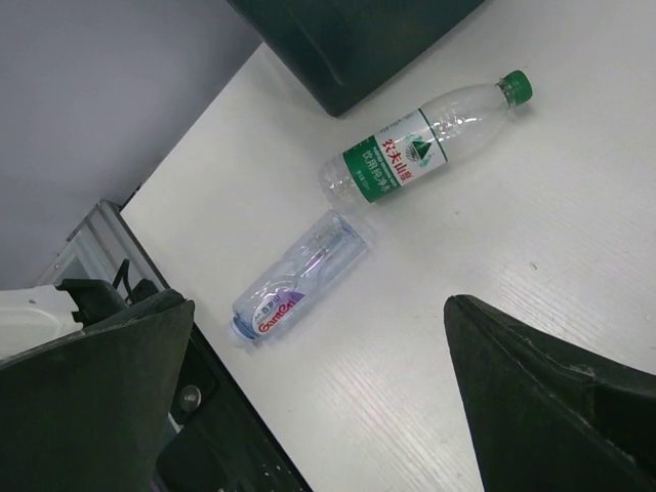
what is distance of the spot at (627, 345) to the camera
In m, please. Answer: 0.359
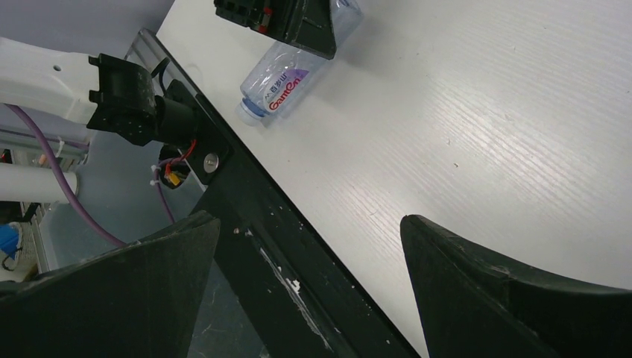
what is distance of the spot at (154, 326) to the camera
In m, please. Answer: 0.092
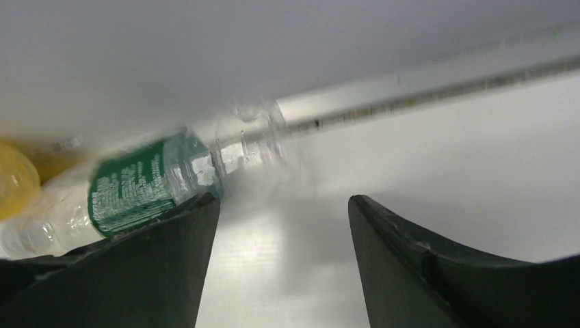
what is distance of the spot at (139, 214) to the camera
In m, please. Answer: 0.162
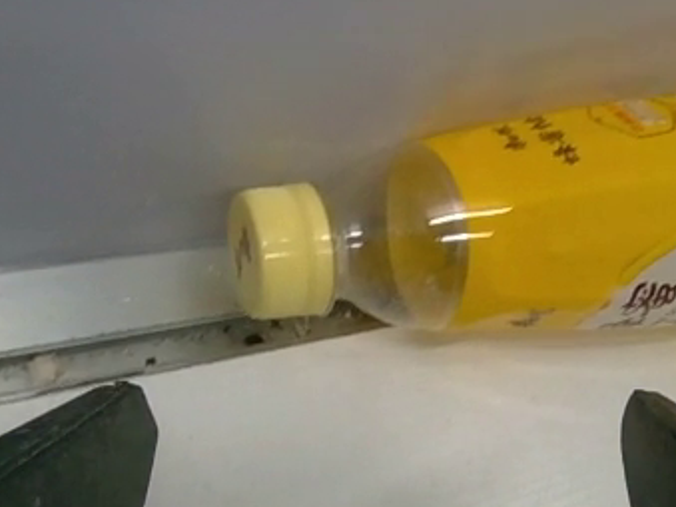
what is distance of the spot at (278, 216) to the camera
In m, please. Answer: 0.193
